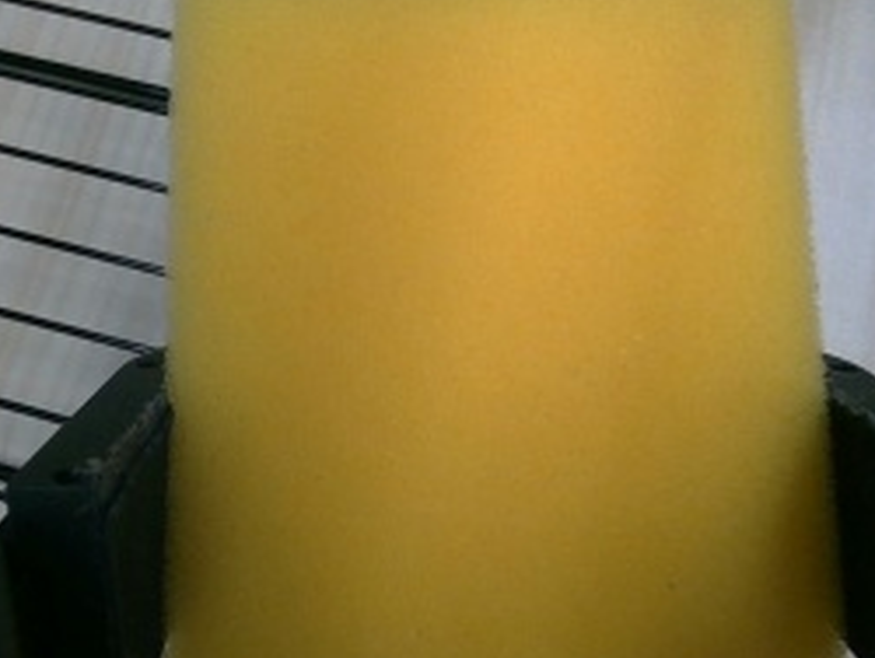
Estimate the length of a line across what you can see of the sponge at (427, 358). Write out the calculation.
Actual size ≈ 6.7 cm
Edge pixels: (173, 358), (820, 358)
Size in pixels = 820 - 173 = 647 px
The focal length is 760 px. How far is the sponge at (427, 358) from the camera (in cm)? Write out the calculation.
Depth = focal length × actual size / size in pixels = 760 × 6.7 / 647 = 7.9 cm
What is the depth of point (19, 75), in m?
0.207
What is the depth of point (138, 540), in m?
0.072
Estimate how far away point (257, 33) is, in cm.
7.8
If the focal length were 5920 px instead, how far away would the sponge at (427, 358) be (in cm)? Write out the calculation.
Depth = focal length × actual size / size in pixels = 5920 × 6.7 / 647 = 61.3 cm
